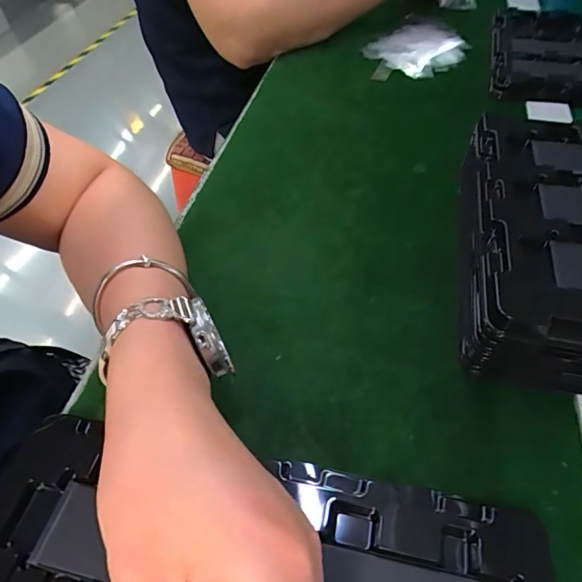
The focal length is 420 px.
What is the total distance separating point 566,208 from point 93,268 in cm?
31.5

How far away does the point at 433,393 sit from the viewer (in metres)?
0.256

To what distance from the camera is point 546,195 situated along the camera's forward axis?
277mm

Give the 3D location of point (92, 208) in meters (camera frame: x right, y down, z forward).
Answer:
(-0.134, -0.056, 0.287)

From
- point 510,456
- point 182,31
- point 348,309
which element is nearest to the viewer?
point 510,456

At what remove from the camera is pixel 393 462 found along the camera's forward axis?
23.0cm

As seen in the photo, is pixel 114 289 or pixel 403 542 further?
pixel 114 289

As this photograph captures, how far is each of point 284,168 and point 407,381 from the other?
250mm

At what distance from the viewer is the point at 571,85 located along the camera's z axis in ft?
1.387

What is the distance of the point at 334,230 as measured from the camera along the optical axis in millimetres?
349

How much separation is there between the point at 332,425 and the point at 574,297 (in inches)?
5.79

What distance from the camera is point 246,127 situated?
18.51 inches

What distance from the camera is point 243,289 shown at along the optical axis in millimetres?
314

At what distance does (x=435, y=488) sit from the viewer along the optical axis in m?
0.221

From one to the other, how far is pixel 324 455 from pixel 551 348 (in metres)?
0.132

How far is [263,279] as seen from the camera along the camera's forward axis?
1.051 ft

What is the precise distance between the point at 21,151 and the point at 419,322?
26.9 centimetres

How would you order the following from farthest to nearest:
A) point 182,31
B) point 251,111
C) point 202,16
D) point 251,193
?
point 182,31
point 202,16
point 251,111
point 251,193

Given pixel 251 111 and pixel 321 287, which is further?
pixel 251 111

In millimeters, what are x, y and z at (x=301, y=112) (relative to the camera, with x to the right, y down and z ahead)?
(12, -204, 485)

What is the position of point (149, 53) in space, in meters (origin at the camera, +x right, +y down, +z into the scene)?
(-0.251, -0.423, 0.752)

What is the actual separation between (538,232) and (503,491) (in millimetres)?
147

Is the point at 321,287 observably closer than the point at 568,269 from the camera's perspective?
No
